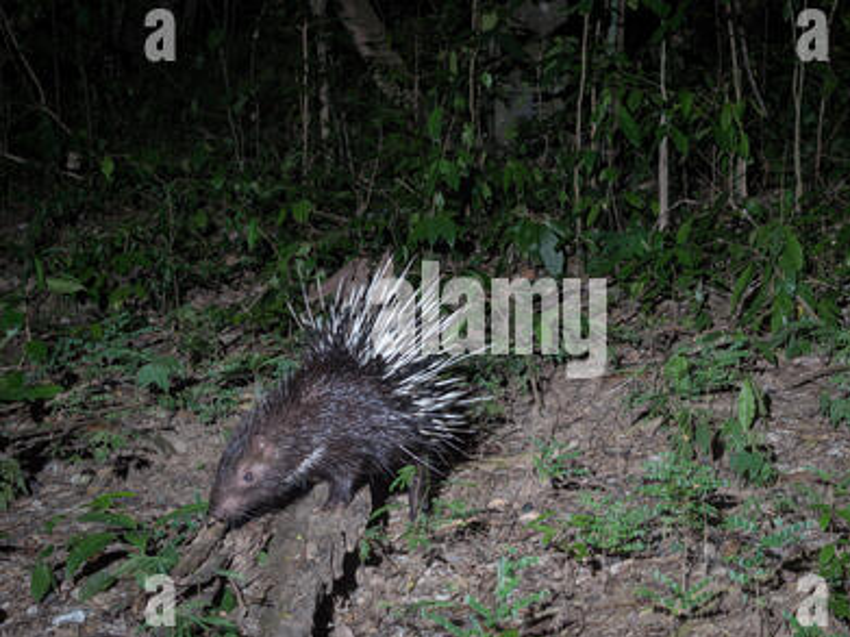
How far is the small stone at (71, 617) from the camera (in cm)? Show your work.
Opposite edges: (51, 620), (86, 615)
True span ≈ 17.8 cm
Span in the image = √((86 − 51)² + (620 − 615)²) = 35 px
Focal length ≈ 820 px
Depth = focal length × true span ÷ span in the image = 820 × 17.8 ÷ 35 = 417.0 cm
